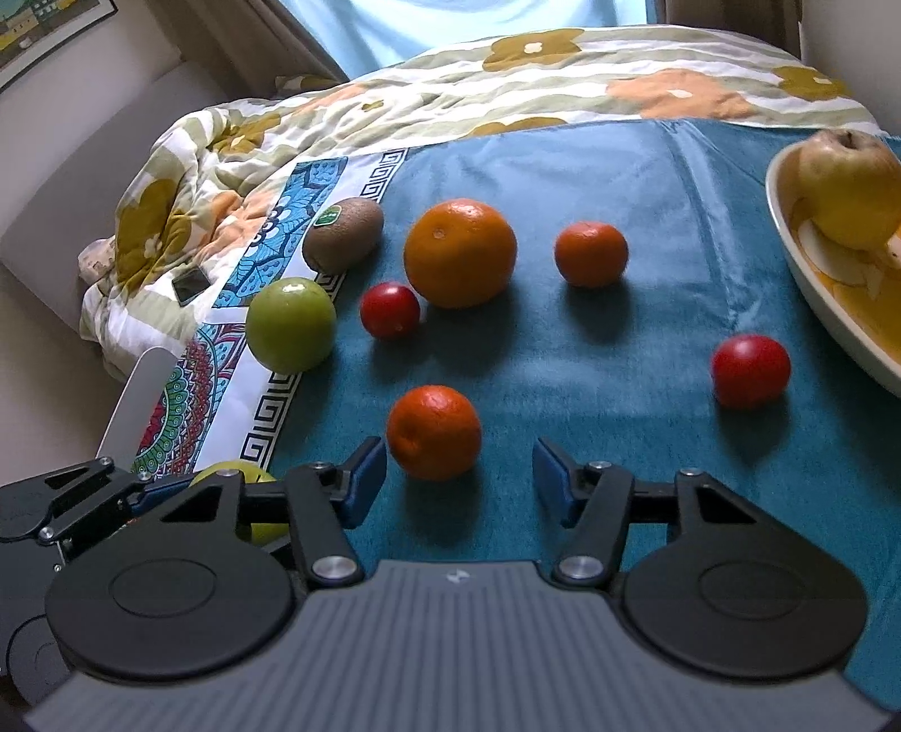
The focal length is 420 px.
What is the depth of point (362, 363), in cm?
22.5
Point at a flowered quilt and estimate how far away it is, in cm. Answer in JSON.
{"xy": [237, 130], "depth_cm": 108.4}
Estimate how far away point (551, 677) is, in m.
0.036
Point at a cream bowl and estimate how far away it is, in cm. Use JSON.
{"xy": [806, 293], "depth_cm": 14.2}
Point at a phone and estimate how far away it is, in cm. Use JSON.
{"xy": [190, 285], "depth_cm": 74.4}
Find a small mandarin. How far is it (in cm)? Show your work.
Location: (434, 431)
Endpoints: (433, 385), (433, 481)
Span in pixels = 481 - 385 = 96 px
Real span ~ 3.8 cm
Distance = focal length * real span / span in pixels = 420 * 3.8 / 96 = 16.6 cm
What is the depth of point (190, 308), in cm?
67.4
